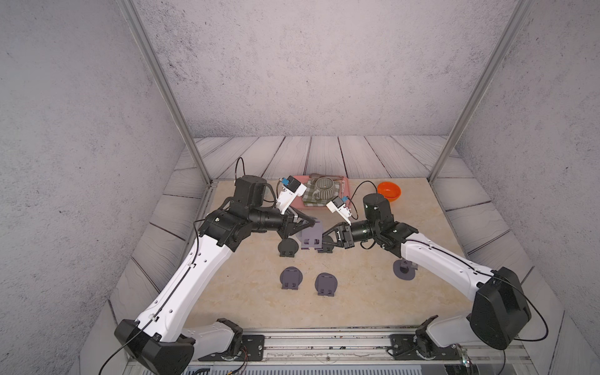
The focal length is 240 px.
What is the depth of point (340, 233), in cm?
66.8
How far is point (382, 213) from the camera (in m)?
0.62
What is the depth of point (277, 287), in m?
0.88
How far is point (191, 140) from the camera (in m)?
1.06
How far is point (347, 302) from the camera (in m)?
0.84
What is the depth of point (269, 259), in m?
0.95
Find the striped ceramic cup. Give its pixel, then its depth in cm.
(325, 191), 108.1 cm
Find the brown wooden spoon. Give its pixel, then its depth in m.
(315, 175), 1.240 m
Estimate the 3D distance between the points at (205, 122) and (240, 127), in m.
0.15
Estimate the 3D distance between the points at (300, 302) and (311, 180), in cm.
59.2
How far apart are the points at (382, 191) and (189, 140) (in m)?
0.92
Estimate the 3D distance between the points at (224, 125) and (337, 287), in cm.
82.2
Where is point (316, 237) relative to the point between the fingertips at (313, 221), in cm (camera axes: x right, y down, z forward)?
0.8, 4.5, 0.3
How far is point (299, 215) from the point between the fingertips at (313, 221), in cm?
6.0
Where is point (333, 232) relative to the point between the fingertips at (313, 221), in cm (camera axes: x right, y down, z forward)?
6.0, 3.4, 3.7
